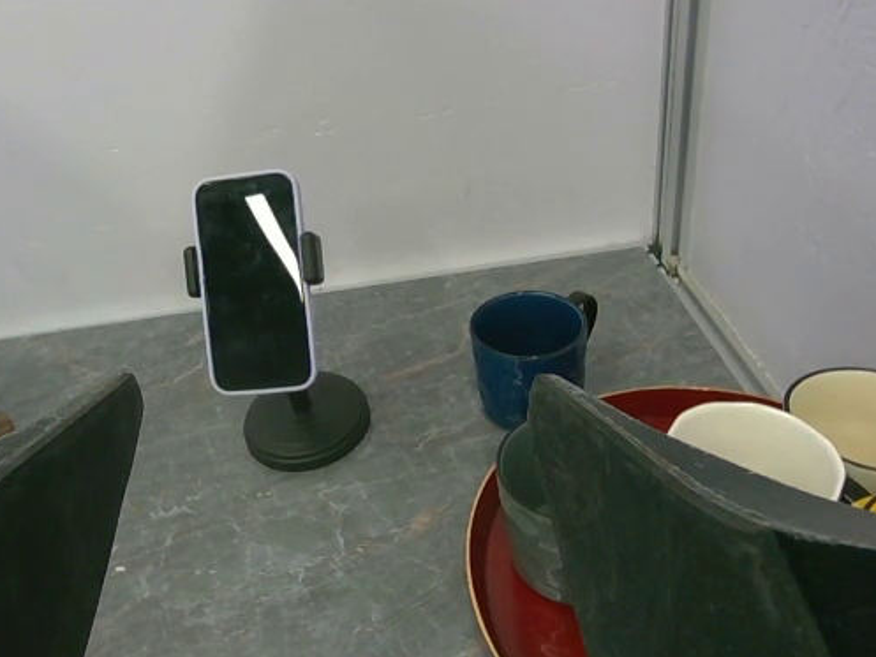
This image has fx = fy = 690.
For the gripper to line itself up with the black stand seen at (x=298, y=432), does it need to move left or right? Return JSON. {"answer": "left"}
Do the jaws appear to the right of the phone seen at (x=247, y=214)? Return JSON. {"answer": true}
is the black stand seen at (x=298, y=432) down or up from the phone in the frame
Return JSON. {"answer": "down"}
